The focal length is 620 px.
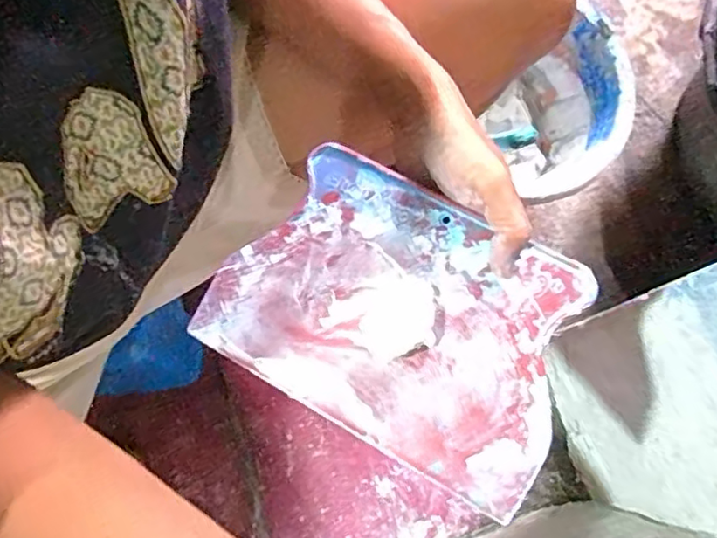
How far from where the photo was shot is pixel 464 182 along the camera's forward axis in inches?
13.05

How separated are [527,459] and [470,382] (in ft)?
0.164

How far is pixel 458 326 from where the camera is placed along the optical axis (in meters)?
0.344

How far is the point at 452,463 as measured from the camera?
341 mm

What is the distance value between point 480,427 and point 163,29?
25.8cm

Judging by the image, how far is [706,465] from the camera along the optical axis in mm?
437

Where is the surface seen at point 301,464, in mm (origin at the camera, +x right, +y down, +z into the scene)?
(-62, 214, 676)

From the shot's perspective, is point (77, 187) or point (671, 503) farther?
point (671, 503)

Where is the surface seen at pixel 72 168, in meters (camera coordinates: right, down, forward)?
(-0.142, -0.050, 0.301)

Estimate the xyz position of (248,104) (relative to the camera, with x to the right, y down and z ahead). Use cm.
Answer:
(-7.9, -11.9, 44.1)

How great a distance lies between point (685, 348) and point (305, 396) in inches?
10.03

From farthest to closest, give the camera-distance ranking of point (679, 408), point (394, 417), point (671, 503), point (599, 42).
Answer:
point (599, 42) → point (671, 503) → point (679, 408) → point (394, 417)

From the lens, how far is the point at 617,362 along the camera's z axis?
0.526 meters

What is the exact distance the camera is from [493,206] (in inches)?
12.89

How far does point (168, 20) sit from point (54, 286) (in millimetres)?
138

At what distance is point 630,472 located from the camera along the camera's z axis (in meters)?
0.561

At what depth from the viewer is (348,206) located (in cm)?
36.2

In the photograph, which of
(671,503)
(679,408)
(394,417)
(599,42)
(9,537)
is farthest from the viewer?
(599,42)

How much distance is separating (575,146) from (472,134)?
360 millimetres

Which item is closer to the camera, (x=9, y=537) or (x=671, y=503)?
(x=9, y=537)

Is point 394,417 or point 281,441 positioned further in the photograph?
point 281,441

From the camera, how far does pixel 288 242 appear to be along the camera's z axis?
1.202 ft

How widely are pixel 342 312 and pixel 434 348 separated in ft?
0.184
